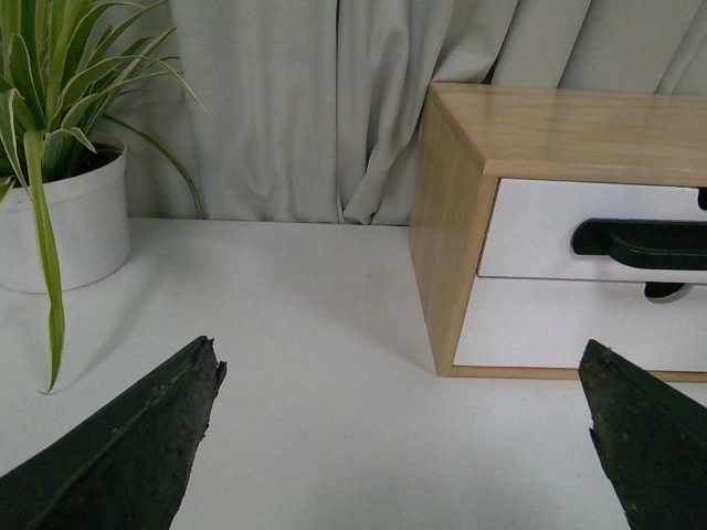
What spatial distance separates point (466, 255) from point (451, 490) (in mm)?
172

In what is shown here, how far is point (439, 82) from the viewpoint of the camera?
50.4 cm

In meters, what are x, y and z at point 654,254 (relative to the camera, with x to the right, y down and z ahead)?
(0.199, -0.011, 0.288)

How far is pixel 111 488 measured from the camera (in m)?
0.07

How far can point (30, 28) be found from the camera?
371 millimetres

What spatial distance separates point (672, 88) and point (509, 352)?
39.8 cm

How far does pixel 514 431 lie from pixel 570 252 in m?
0.15

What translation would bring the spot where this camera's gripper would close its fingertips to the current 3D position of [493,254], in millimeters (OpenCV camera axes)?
(94, -34, 223)

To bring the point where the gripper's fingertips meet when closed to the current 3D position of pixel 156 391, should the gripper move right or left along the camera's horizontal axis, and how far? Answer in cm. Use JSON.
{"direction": "left", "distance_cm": 4.3}

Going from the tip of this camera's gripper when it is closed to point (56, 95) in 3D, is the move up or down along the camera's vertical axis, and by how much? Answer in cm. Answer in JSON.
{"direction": "up", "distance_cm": 17.6}

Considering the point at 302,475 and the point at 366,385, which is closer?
the point at 302,475

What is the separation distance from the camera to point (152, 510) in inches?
3.01

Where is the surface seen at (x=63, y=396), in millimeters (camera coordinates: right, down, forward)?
(-242, 105, 365)

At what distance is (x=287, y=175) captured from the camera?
1.954 feet

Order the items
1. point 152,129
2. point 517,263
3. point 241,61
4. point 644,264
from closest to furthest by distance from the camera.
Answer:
point 644,264, point 517,263, point 241,61, point 152,129

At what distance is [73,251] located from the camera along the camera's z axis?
17.85 inches

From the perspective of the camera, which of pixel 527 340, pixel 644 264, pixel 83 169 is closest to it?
pixel 644 264

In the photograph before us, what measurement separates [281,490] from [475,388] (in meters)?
0.19

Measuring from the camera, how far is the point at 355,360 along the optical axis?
42.0 centimetres

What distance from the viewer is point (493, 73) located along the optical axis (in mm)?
518

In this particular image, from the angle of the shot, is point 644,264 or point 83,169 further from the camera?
point 83,169

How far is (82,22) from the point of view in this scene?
37.7 cm

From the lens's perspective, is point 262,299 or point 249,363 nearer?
point 249,363

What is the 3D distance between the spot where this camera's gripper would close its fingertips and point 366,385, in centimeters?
30.4

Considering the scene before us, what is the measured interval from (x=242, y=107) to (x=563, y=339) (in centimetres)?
44.3

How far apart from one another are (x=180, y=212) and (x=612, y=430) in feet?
2.08

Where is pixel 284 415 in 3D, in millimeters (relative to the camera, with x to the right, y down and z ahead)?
(-57, 120, 365)
